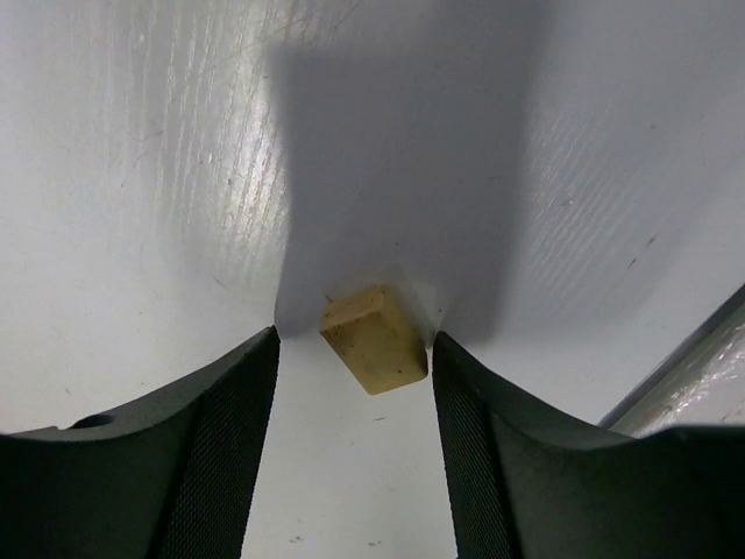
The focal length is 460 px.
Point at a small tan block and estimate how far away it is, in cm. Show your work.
Position in the image: (373, 340)
Opposite edges: (344, 360), (408, 320)
Span in pixels = sqrt((408 - 344)^2 + (360 - 320)^2) = 75 px
Physical span ≈ 2.4 cm
Distance from the camera = focal length * physical span / span in pixels = 460 * 2.4 / 75 = 14.7 cm
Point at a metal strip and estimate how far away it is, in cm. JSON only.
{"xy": [682, 356], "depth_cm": 14.7}
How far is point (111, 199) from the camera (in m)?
0.130
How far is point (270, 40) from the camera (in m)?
0.102
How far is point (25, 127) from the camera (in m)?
0.119
